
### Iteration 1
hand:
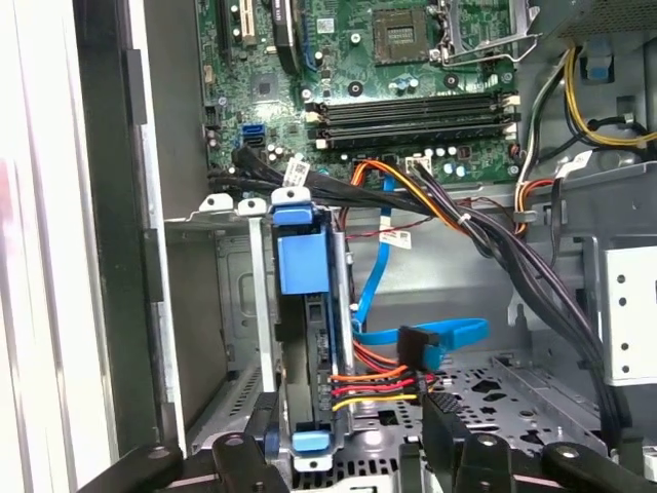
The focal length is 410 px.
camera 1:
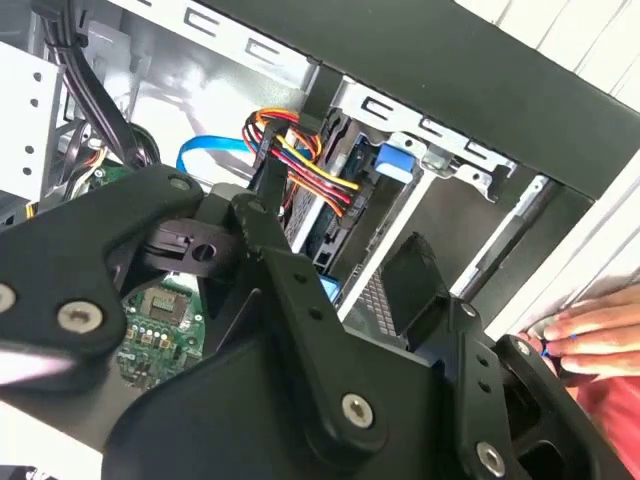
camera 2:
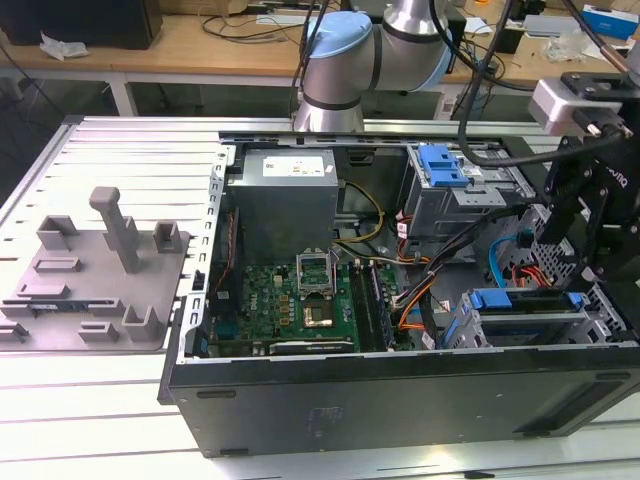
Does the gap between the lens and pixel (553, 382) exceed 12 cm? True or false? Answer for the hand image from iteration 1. true

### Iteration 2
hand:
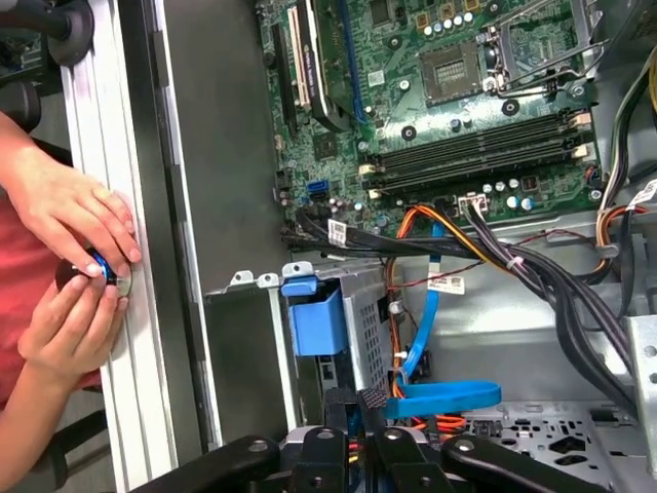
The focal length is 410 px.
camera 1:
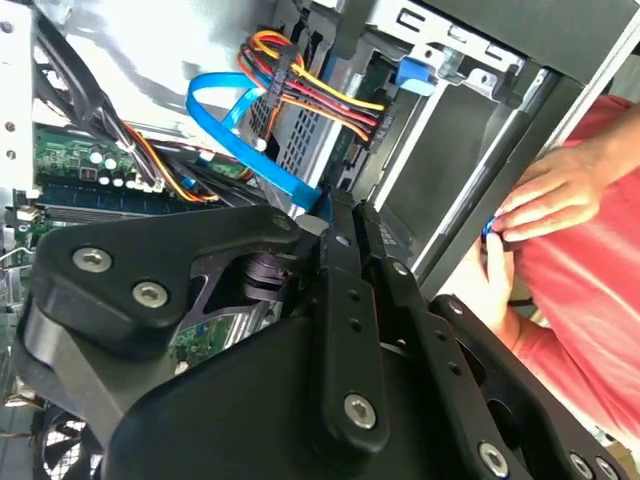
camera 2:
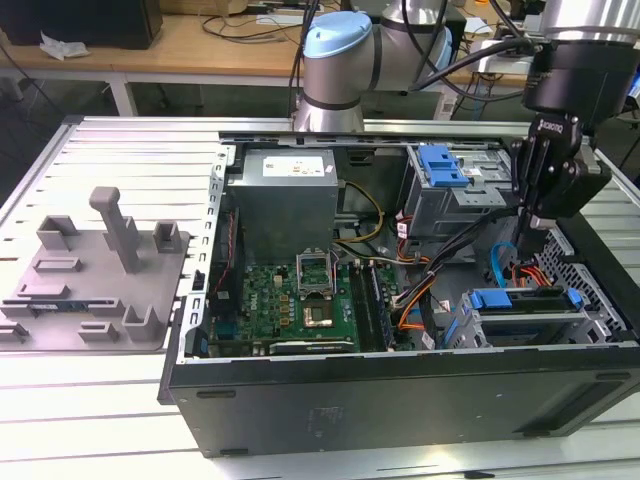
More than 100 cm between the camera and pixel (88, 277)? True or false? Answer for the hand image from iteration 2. false
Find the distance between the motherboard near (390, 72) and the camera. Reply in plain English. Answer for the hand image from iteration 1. Somewhere near 31.9 cm.
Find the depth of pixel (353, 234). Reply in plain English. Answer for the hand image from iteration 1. Depth: 33.7 cm.
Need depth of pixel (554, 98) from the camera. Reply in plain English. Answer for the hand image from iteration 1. About 31.9 cm from the camera.
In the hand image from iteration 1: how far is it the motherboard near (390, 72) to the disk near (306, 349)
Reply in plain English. That's roughly 23.4 cm.
